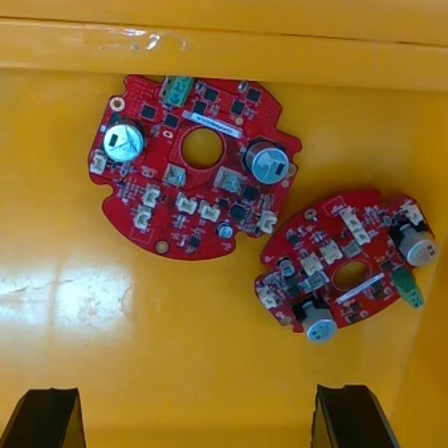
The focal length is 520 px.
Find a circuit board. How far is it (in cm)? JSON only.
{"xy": [138, 142], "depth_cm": 21.9}
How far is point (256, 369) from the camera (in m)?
0.294
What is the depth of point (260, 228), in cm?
24.5
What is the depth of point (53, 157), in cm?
23.5
